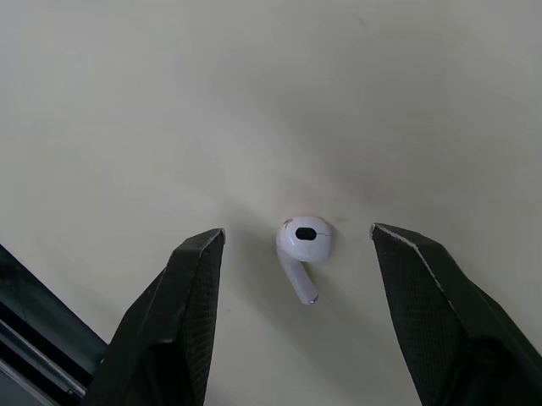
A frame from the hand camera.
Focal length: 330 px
Estimate, in the real 3D scene, the distance from the spot at pixel x=282, y=341 to the spot at pixel x=400, y=244. Give it in inches.
=> 2.6 inches
Estimate, in the real 3D scene, the distance from the spot at pixel x=284, y=224 to the spot at pixel x=33, y=289. Give it in inches.
=> 4.8 inches
Estimate, in the real 3D scene, the distance from the spot at pixel x=251, y=216 to the spot at pixel x=288, y=225. Give it in inches.
=> 0.6 inches
Depth-wise, which is further back, the spot at pixel x=284, y=224 or the spot at pixel x=400, y=244?
=> The spot at pixel x=284, y=224
